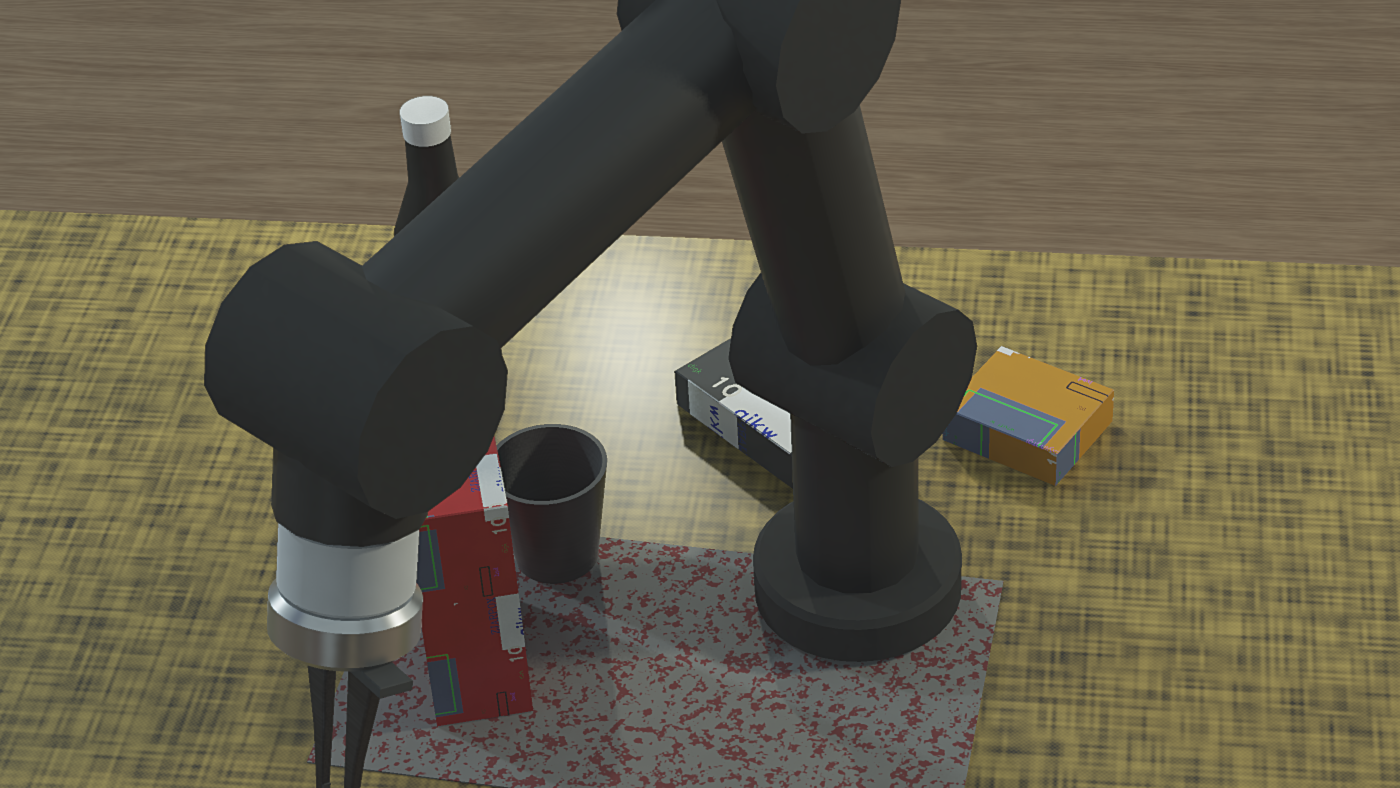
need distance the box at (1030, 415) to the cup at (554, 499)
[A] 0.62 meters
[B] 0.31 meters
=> B
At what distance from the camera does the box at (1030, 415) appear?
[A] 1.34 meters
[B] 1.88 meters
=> B
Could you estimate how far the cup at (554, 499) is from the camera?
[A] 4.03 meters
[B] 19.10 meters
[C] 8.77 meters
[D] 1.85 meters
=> D
